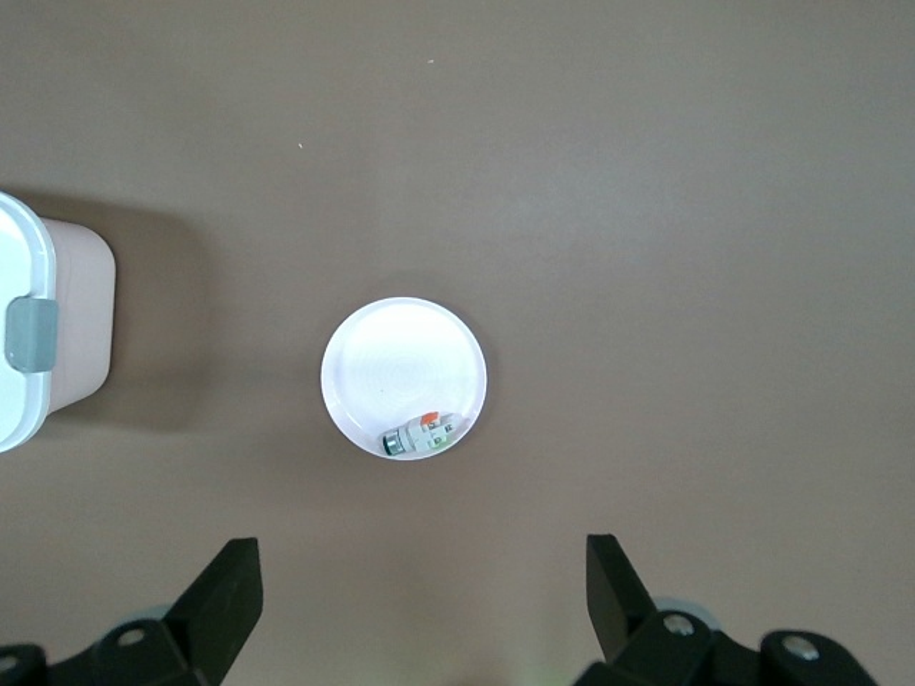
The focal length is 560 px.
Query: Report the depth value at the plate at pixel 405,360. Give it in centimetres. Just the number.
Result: 62.4
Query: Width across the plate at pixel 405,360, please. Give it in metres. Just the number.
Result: 0.184
